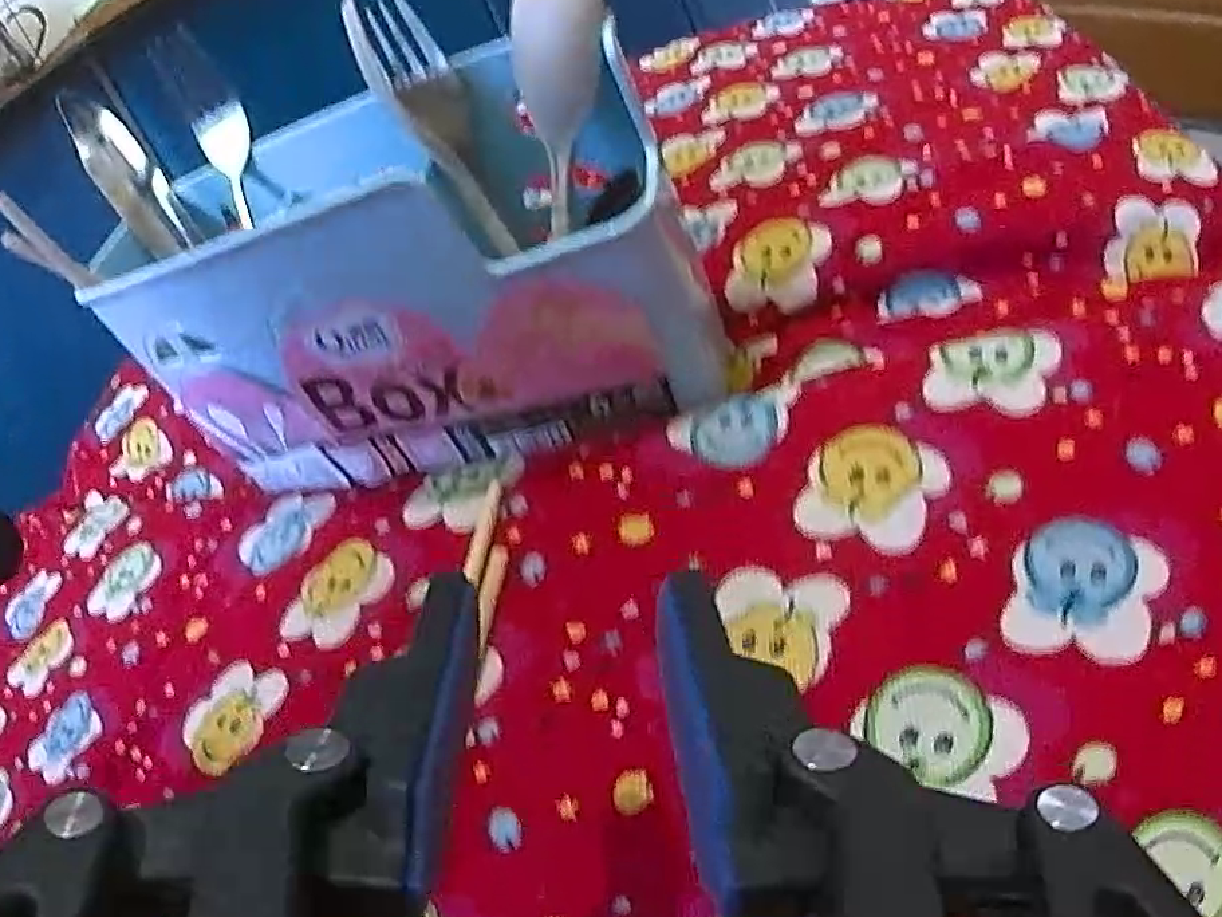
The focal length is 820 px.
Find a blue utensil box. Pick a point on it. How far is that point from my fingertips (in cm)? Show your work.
Where the fingertips would meet: pixel (569, 615), depth: about 12.9 cm
Blue utensil box: pixel (341, 343), depth: about 23.4 cm
Forward = object depth - fingertip depth = 23.4 - 12.9 = 10.5 cm
Right of the fingertips: about -6.6 cm
Down from the fingertips: about -5.0 cm
Distance = sqrt(forward^2 + right^2 + down^2) = sqrt(10.5^2 + (-6.6)^2 + (-5.0)^2) = 13.4 cm
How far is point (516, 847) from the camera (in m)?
0.160
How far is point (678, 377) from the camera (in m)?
0.244
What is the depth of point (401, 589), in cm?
23.6
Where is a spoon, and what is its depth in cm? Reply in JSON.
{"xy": [556, 11], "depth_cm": 20.5}
